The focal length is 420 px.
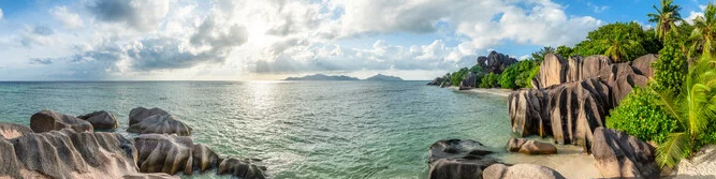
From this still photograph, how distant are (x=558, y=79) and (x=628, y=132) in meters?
28.7

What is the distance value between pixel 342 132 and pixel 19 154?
984 inches

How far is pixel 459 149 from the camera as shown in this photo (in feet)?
74.7

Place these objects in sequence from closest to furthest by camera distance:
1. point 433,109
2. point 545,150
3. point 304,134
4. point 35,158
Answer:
point 35,158, point 545,150, point 304,134, point 433,109

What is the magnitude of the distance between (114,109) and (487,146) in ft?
190

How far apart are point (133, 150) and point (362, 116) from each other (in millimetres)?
35532

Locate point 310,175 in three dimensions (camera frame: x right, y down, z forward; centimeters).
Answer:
(-208, 411, 2085)

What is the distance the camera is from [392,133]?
1333 inches

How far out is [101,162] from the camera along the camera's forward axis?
14.2 metres

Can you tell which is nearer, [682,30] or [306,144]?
[306,144]

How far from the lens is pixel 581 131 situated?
2245 centimetres

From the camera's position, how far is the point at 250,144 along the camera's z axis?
30726 mm

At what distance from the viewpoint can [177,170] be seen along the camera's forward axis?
2047 centimetres

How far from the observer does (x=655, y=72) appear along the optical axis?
18.1 metres

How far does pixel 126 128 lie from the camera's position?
38.2 metres

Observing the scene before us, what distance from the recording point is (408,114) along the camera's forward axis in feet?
165

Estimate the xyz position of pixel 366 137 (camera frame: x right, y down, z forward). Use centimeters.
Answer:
(89, 370, 3255)

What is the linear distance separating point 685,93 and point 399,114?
36.0 m

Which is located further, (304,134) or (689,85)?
(304,134)

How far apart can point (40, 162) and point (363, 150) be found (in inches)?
660

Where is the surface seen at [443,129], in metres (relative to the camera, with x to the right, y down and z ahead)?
(7.40, 3.36, 34.80)

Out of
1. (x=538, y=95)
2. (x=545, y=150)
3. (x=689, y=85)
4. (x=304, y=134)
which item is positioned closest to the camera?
(x=689, y=85)

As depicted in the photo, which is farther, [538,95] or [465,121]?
[465,121]
